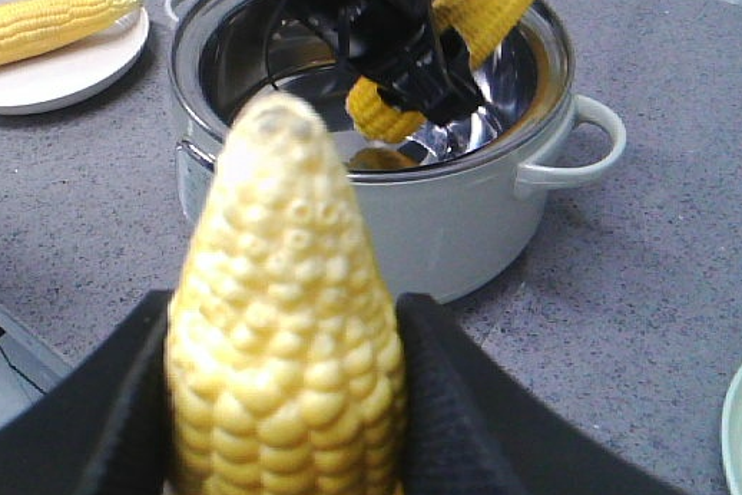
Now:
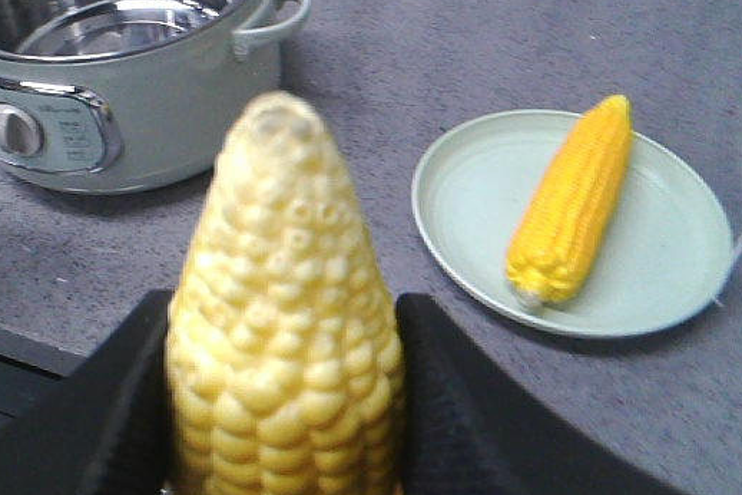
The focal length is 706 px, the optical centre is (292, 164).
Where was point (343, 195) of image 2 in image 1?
moved
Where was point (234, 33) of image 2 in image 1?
[520, 167]
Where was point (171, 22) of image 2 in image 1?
hidden
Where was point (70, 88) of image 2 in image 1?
hidden
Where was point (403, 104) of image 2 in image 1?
[698, 262]
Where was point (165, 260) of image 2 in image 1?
hidden
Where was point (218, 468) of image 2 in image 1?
moved
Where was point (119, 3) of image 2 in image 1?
hidden
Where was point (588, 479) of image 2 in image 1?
on the gripper
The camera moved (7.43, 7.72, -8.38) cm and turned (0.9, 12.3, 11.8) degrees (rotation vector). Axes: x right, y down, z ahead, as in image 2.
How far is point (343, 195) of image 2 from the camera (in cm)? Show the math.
Same point in image 1: it moved, so can't triangulate
Depth by eye ≈ 9.5 cm
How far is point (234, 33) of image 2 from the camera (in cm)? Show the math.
Same point in image 1: (520, 167)
Lens distortion: small
Without the rotation = (520, 167) rotated by (-0.9, -12.3, -11.8) degrees = (359, 148)
Disparity in x = 359 − 234 = 125 px
Pixels from centre = 359 − 292 = 67 px
Depth = (focal length × move right − pixels from centre × move ahead) / disparity = (706 × 7.43 − 67 × (-8.38)) / 125 = (5245.58 − (-561.46)) / 125 = 5807.04 / 125 = 46.5 cm
